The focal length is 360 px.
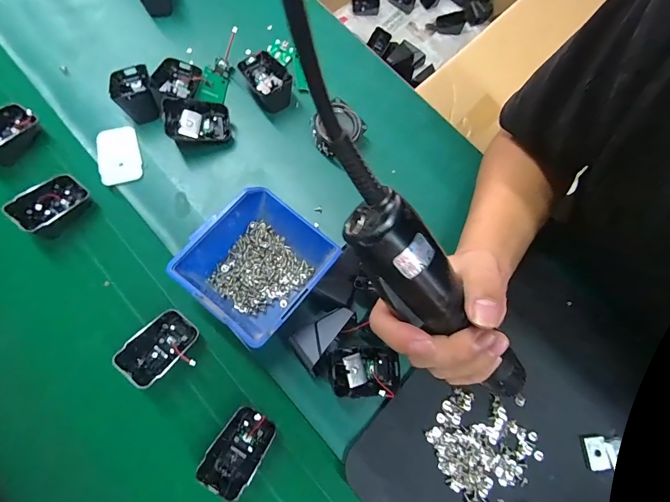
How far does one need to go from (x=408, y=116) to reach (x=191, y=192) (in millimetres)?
273

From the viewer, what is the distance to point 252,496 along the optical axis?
34.0 cm

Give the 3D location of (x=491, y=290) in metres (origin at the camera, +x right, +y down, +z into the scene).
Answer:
(0.088, 0.022, 0.202)

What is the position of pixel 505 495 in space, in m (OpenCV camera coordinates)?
(0.158, 0.226, 0.332)

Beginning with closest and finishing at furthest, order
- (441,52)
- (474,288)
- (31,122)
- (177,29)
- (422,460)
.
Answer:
(474,288)
(422,460)
(31,122)
(177,29)
(441,52)

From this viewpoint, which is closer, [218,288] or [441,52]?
[218,288]

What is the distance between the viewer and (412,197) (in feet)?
1.35

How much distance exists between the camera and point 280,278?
14.86 inches

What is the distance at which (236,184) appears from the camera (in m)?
0.41

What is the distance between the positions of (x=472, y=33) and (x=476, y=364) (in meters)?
0.97

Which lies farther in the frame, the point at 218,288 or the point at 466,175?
the point at 466,175

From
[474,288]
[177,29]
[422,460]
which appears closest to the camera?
[474,288]

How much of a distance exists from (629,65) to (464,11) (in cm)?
89.9

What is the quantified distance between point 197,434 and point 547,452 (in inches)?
13.29

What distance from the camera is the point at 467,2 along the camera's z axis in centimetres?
91.1

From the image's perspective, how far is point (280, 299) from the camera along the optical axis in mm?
373

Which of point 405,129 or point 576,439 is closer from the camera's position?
point 576,439

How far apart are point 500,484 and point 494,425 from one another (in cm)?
5.0

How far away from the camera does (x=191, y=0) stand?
47.6 cm

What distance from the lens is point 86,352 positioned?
401 mm

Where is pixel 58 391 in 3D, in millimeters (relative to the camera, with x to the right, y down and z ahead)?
(-289, 147, 375)

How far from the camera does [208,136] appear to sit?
414mm

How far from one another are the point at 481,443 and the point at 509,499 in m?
0.05
